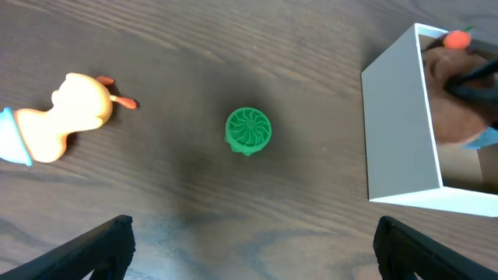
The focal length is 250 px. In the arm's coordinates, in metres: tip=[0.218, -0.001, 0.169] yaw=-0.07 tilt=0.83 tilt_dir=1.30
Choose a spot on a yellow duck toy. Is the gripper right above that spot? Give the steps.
Yellow duck toy: pixel (67, 117)
Spot straight below the gripper: (212, 231)
Offset right in the image ≈ -0.144 m
Offset up in the image ≈ 0.099 m
Image right, in the arm's axes = (cos(yaw), sin(yaw)) = (cos(-0.07), sin(-0.07)) = (0.998, -0.070)
Image up, in the arm's axes = (-sin(yaw), cos(yaw)) = (0.070, 0.998)
Move = offset right · image right + offset up · image up = -0.144 · (0.998, -0.070) + 0.099 · (0.070, 0.998) = (-0.137, 0.109) m
Goal = tip + move = (0.218, -0.001) + (-0.137, 0.109) = (0.081, 0.108) m
Distance to move = √((-0.137)² + 0.109²) = 0.175 m
Lined up (within 0.02 m)? 0.175 ≥ 0.02, so no
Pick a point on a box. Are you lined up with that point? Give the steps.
Box: pixel (401, 128)
Spot straight below the gripper: (212, 231)
Offset right in the image ≈ 0.191 m
Offset up in the image ≈ 0.106 m
Image right, in the arm's axes = (cos(yaw), sin(yaw)) = (cos(-0.07), sin(-0.07)) = (0.998, -0.070)
Image up, in the arm's axes = (-sin(yaw), cos(yaw)) = (0.070, 0.998)
Move = offset right · image right + offset up · image up = 0.191 · (0.998, -0.070) + 0.106 · (0.070, 0.998) = (0.198, 0.092) m
Goal = tip + move = (0.218, -0.001) + (0.198, 0.092) = (0.416, 0.091) m
Distance to move = √(0.198² + 0.092²) = 0.218 m
Lined up (within 0.02 m)? 0.218 ≥ 0.02, so no
